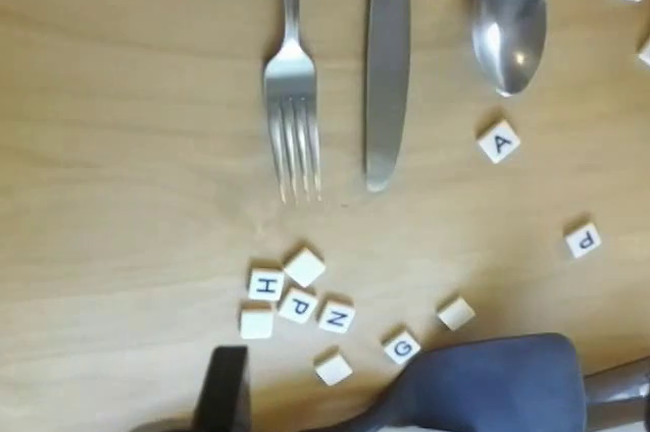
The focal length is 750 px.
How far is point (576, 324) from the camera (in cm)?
52.5
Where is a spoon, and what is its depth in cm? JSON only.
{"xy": [509, 7], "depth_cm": 37.9}
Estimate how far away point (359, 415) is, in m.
0.52
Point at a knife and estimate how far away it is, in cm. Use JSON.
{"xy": [387, 15], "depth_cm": 37.7}
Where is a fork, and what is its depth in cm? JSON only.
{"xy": [288, 73], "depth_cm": 38.3}
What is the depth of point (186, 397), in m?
0.49
